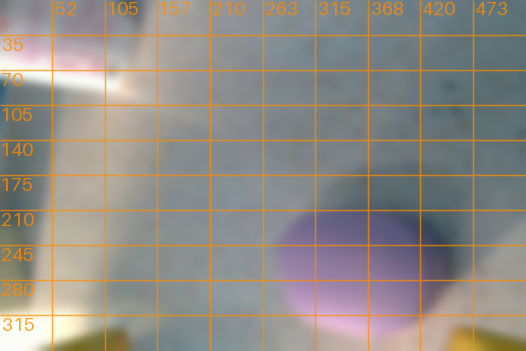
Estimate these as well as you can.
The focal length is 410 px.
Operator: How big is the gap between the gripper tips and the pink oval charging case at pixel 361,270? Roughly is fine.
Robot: 5 cm
